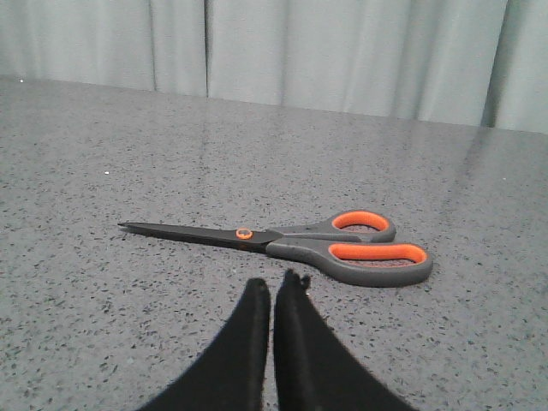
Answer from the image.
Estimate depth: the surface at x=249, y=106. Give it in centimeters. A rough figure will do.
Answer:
58 centimeters from the camera.
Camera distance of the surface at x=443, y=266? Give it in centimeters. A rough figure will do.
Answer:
28 centimeters from the camera.
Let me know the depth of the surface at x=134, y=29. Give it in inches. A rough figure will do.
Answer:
Somewhere near 22 inches.
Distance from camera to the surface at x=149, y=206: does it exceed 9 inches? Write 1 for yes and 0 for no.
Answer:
1
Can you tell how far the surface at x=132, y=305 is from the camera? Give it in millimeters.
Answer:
It's about 219 millimeters away.
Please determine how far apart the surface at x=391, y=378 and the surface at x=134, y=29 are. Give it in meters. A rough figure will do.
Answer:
Somewhere around 0.52 meters.
